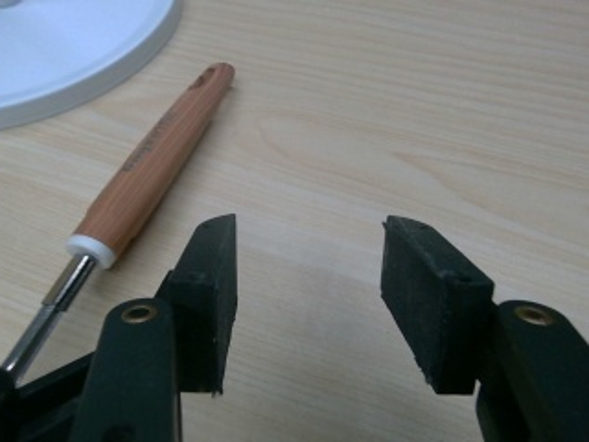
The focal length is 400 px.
Q: What's the distance from my viewpoint to the reddish-brown wooden handle seen at [153, 157]? No need to be exact. Use a full sentence.
A: In this image, the depth of the reddish-brown wooden handle seen at [153, 157] is roughly 0.16 metres.
Q: What's the distance from my viewpoint to the surface at [350, 98]? No need to be exact. Use a full sentence.
A: In this image, the depth of the surface at [350, 98] is roughly 0.21 metres.
Q: What's the distance from my viewpoint to the surface at [116, 150]? No need to be exact. Use a full sentence.
A: In this image, the depth of the surface at [116, 150] is roughly 0.19 metres.
Q: What's the distance from my viewpoint to the surface at [477, 35]? No need to be exact. Use a full sentence.
A: In this image, the depth of the surface at [477, 35] is roughly 0.25 metres.
